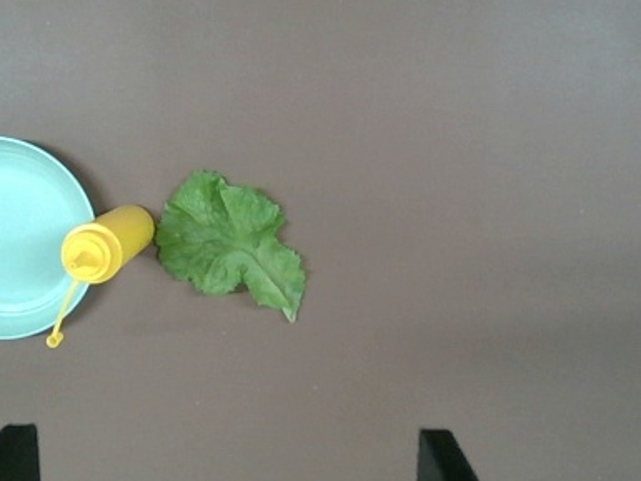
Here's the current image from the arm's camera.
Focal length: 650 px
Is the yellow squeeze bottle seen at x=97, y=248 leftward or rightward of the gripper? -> left
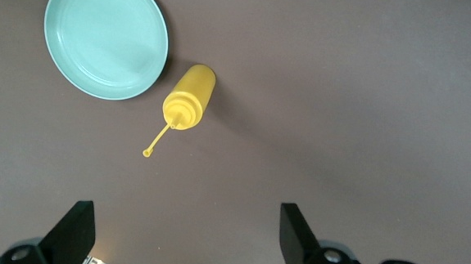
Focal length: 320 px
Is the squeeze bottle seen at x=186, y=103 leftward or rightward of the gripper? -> left
